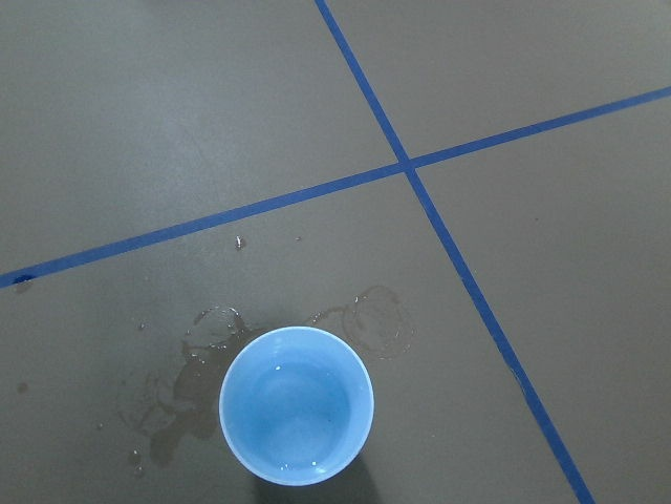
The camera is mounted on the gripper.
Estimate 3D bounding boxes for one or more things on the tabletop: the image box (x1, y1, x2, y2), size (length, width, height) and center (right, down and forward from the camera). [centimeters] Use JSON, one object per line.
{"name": "light blue cup", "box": [219, 327, 374, 486], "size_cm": [7.7, 7.6, 7.9], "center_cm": [-2.4, 9.4, 28.4]}

